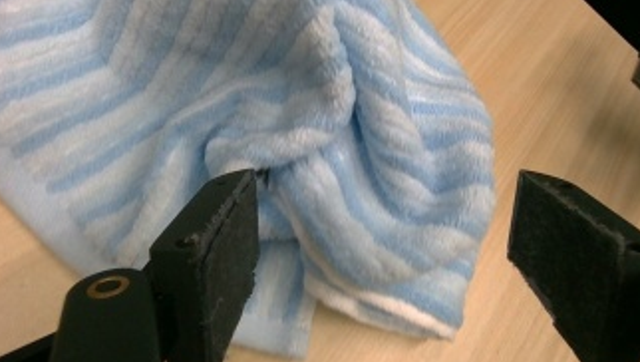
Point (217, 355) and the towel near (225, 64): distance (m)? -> Looks like 0.128 metres.
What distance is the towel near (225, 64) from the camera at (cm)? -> About 17.7 centimetres from the camera.
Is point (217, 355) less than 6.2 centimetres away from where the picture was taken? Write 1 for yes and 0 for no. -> 0
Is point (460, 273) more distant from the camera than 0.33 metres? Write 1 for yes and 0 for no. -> 0
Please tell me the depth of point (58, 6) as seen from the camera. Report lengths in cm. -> About 19.1 centimetres.
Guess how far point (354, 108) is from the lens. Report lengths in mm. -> About 158 millimetres.
